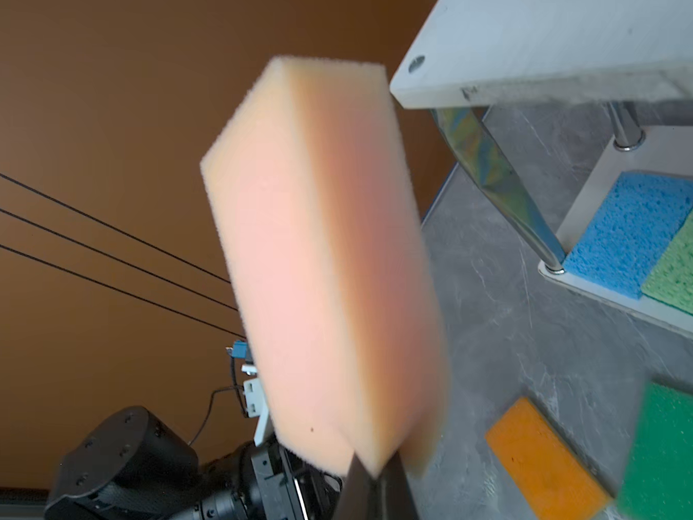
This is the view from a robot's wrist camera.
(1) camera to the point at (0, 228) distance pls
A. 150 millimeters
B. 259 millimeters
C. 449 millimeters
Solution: C
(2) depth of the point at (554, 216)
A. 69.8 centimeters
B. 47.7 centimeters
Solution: B
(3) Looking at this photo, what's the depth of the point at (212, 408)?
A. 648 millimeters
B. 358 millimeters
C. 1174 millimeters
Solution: A
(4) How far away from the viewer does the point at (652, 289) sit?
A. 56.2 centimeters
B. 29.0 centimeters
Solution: B
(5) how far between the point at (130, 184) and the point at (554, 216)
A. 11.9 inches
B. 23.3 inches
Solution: B
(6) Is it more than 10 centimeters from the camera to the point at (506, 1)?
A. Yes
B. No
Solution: A
